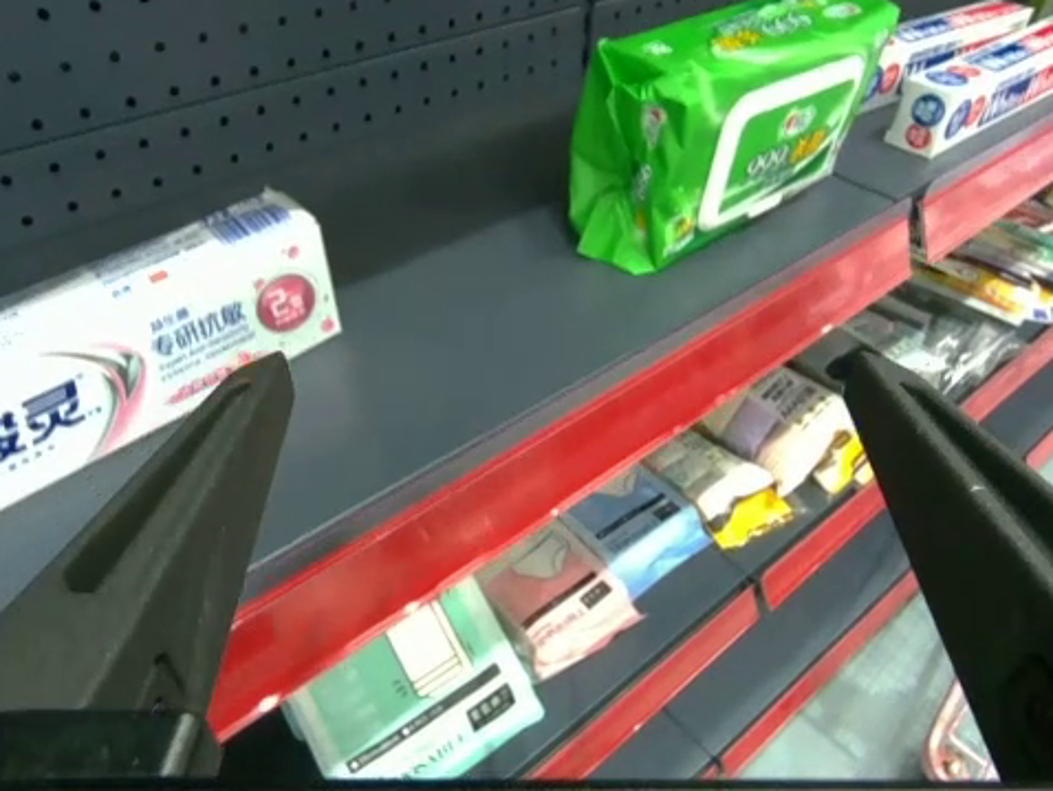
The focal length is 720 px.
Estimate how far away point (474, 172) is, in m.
0.49
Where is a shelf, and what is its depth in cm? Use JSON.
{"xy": [476, 287], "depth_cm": 38.2}
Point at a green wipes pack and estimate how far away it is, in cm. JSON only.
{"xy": [719, 122], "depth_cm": 33.6}
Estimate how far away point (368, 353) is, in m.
0.34
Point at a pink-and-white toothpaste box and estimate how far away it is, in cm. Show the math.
Location: (82, 373)
Opposite edges: (40, 285), (107, 455)
Apparent size = √((107 - 40)² + (455 - 285)²) = 183 px
Real size ≈ 7.2 cm
Depth = focal length × real size / apparent size = 720 × 7.2 / 183 = 28.3 cm
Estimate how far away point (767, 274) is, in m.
0.38
